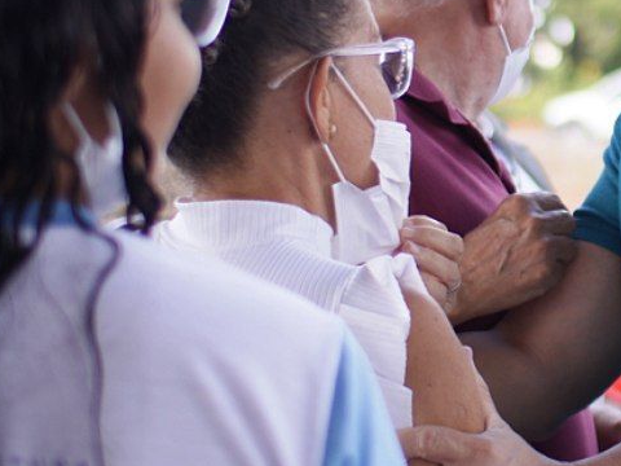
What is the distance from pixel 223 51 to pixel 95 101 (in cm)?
71

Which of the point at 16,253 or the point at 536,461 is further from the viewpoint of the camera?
the point at 536,461

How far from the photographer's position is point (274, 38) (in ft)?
5.88

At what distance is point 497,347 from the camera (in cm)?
223

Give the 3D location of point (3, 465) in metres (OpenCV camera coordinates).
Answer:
(-0.21, 0.16, 1.05)

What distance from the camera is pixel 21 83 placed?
104 cm

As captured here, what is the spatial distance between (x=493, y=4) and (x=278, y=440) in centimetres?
156

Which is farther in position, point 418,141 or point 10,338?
point 418,141

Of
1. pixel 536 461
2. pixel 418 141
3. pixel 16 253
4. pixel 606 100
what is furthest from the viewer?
pixel 606 100

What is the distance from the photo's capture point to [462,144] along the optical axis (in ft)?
7.66

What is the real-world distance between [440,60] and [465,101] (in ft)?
0.33

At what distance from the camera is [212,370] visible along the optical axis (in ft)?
3.42

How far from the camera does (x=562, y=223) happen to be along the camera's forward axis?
7.50 ft

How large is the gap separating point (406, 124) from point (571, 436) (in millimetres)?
585

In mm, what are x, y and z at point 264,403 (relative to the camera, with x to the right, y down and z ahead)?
(-31, 120, 1049)

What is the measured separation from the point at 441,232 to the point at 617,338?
0.43 m

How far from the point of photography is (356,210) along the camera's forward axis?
1875 mm

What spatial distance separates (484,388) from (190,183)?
17.4 inches

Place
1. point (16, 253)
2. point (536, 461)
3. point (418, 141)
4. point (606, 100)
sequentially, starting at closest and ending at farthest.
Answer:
point (16, 253)
point (536, 461)
point (418, 141)
point (606, 100)

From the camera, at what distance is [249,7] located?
1776 millimetres

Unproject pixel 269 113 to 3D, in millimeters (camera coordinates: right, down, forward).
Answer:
(-50, -147, 1804)

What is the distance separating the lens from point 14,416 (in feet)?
3.43

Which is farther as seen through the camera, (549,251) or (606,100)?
(606,100)
